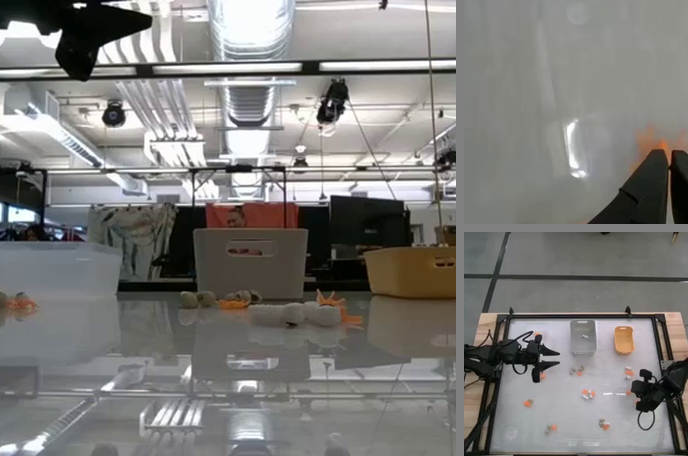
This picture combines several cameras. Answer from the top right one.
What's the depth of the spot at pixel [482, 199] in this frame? 158 mm
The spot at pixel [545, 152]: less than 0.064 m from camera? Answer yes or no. No
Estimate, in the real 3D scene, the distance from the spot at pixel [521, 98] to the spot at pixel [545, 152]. 29 mm
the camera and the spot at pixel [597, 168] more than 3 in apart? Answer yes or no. Yes
